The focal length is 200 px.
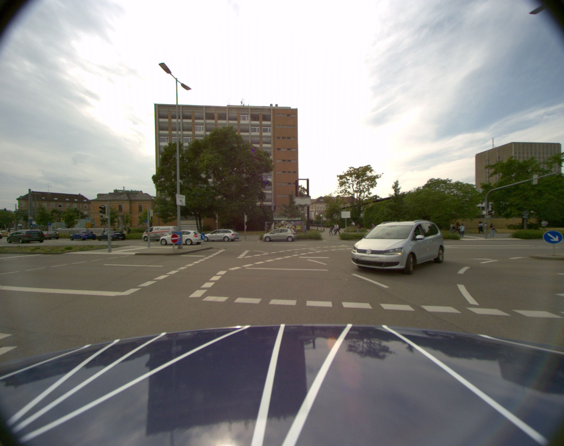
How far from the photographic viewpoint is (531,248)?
44.6 ft

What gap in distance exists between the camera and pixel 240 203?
111ft

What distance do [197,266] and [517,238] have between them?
105 feet

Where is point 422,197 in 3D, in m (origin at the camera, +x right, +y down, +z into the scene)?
(19.45, -3.83, 27.60)

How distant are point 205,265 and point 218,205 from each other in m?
25.2

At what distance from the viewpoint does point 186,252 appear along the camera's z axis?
12.9 m

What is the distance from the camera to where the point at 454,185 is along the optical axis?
26056 millimetres

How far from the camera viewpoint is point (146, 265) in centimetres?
909

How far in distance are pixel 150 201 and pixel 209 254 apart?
72.5 metres

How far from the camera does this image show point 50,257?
501 inches

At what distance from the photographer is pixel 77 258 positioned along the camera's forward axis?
11976 mm

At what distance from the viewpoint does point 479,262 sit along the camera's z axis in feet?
28.0

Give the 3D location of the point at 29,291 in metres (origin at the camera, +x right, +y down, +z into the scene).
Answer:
(-6.99, 1.83, 5.45)

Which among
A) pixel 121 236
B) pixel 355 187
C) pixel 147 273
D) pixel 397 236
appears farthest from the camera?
pixel 355 187

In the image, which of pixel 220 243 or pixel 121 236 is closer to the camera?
pixel 220 243

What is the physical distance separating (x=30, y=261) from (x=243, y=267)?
12.9 meters

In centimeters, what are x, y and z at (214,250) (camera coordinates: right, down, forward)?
(-516, 187, 1479)

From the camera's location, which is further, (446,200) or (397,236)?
(446,200)

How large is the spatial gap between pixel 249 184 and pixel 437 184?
97.7 feet

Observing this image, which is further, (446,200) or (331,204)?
(331,204)

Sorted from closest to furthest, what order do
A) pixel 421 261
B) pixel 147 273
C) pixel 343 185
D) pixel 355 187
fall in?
pixel 421 261 → pixel 147 273 → pixel 343 185 → pixel 355 187

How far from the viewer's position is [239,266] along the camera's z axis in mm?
8432

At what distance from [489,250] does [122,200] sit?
294 feet
